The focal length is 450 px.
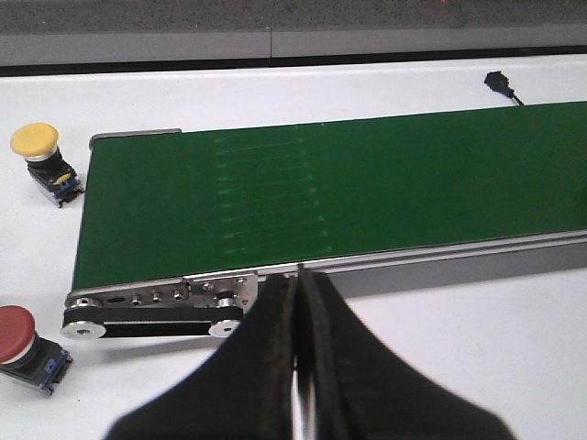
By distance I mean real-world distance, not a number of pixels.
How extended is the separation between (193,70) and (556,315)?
0.482 metres

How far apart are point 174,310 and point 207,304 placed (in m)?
0.029

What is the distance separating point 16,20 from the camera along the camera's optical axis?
50.4cm

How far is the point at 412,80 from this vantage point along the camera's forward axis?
58.8cm

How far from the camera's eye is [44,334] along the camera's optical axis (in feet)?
1.189

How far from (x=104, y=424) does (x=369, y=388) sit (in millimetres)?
326

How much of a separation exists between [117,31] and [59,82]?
98mm

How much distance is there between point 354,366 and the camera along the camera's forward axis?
0.240 ft

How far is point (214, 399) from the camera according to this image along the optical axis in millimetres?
64

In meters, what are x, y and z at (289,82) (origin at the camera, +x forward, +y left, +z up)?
(0.571, 0.006, 0.148)

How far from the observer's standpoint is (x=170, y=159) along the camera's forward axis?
391 mm

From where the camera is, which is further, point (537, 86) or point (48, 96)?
point (537, 86)

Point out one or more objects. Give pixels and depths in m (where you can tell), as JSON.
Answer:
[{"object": "black cable plug", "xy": [498, 82]}, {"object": "yellow button", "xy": [40, 151], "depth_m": 0.386}]

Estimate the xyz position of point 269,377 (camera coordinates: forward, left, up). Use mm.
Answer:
(70, 4, -28)

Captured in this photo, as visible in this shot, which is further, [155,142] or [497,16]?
[497,16]

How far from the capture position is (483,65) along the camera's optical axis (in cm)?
61.4

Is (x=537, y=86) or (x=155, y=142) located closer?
(x=155, y=142)

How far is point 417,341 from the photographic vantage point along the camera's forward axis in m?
0.374
